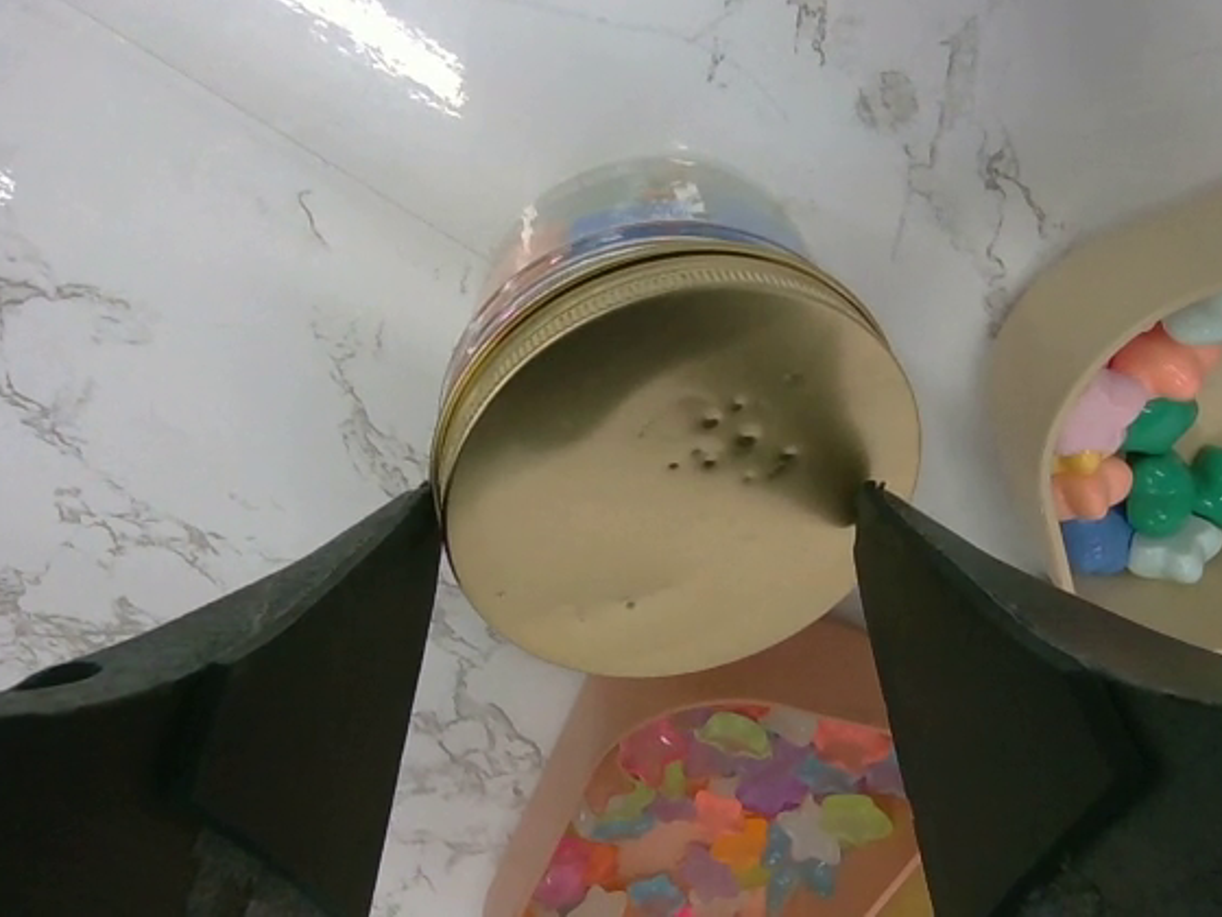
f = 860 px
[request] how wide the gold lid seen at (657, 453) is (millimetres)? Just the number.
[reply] 78
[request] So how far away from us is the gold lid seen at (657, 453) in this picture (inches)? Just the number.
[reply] 5.3
